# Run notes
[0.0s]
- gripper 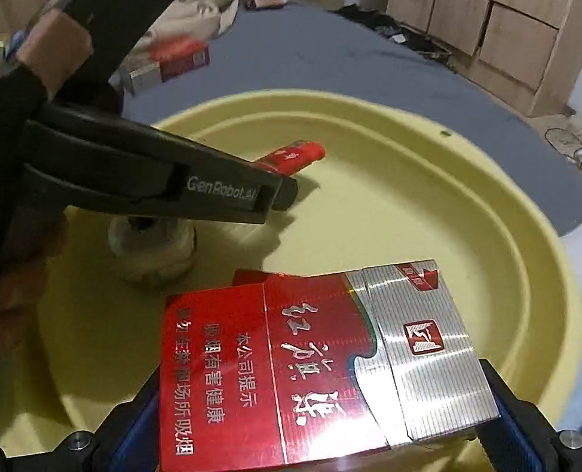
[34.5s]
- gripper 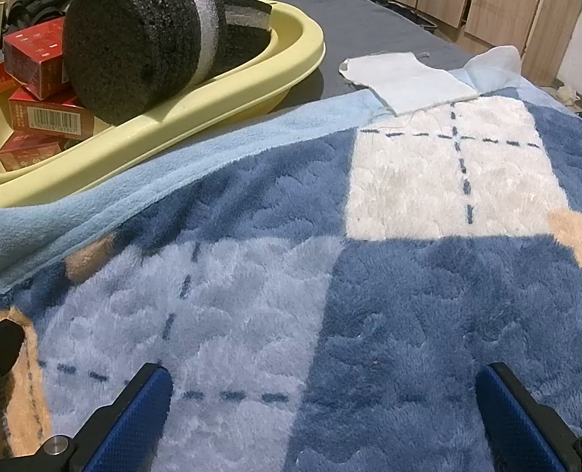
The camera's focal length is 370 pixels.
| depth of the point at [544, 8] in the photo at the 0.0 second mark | 1076mm. |
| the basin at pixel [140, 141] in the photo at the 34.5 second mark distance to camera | 170mm. |
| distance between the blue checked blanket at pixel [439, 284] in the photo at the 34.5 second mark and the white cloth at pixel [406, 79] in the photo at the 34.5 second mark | 160mm. |
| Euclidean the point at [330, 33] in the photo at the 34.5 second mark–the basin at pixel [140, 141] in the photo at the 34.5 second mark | 214mm. |
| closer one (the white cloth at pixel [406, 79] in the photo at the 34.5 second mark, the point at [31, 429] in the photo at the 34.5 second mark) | The point at [31, 429] in the photo at the 34.5 second mark. |
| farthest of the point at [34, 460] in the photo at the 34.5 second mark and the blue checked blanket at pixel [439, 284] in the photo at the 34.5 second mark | The blue checked blanket at pixel [439, 284] in the photo at the 34.5 second mark. |
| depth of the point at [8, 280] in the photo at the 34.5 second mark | 125mm. |
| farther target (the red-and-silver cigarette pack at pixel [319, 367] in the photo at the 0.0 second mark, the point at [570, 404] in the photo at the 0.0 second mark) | The point at [570, 404] in the photo at the 0.0 second mark. |
